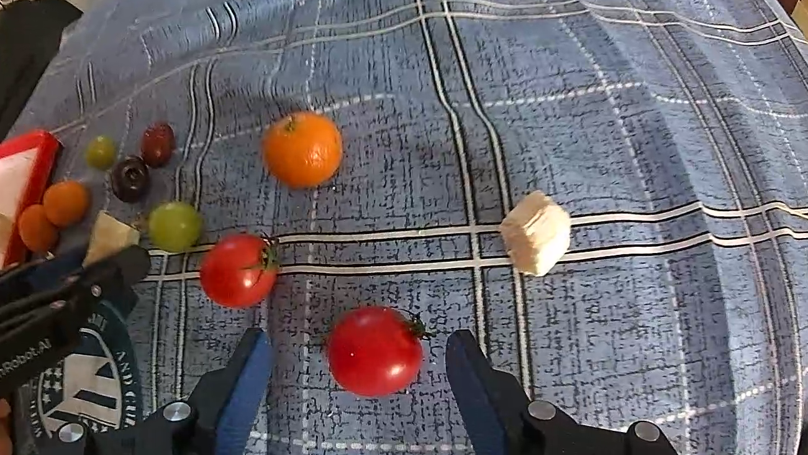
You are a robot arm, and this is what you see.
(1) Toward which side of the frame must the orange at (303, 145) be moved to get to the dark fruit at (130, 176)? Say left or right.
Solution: Left
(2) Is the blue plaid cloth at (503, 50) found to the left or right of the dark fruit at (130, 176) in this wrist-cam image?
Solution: Right
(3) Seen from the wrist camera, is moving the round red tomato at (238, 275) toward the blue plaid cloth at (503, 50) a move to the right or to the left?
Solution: Right
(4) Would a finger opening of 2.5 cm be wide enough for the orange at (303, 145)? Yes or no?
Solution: No
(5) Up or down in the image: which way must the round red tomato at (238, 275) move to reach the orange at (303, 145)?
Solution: Up
